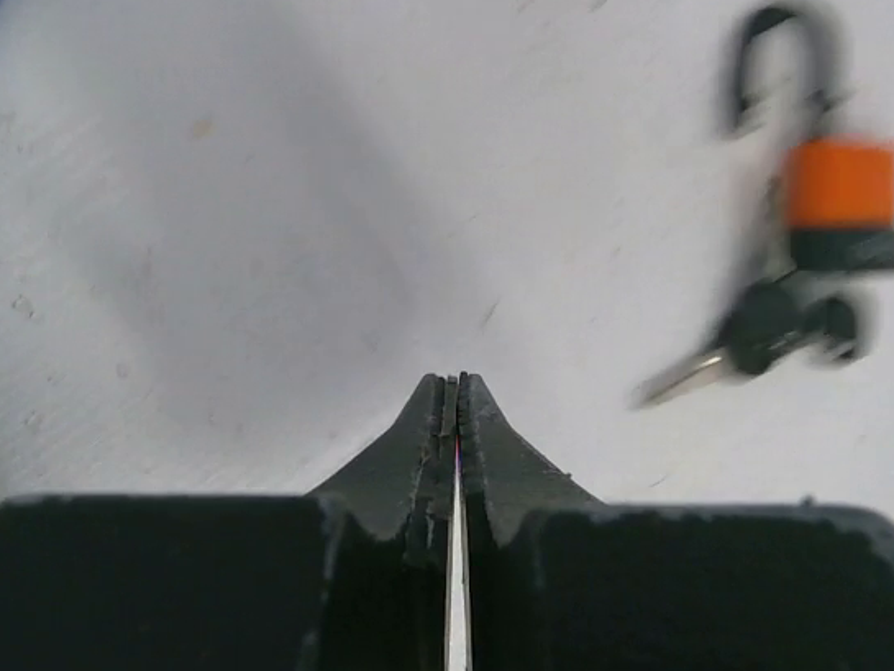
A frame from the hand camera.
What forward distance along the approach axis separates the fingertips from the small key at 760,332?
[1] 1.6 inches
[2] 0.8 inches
1
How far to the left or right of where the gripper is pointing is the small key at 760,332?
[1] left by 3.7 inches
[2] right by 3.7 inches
2
